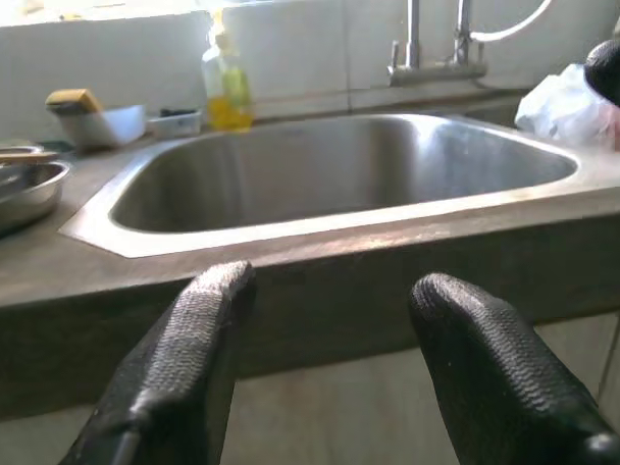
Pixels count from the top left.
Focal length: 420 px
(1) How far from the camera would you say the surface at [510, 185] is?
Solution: roughly 48.9 centimeters
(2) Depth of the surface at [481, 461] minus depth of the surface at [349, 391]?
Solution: roughly -23.5 centimeters
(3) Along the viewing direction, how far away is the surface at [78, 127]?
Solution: roughly 60.3 centimeters
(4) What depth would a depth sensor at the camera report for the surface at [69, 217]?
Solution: roughly 35.7 centimeters
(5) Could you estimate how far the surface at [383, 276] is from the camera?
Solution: roughly 24.7 centimeters
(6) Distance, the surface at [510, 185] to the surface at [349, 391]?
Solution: roughly 32.7 centimeters
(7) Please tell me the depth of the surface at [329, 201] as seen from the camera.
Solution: roughly 74.9 centimeters
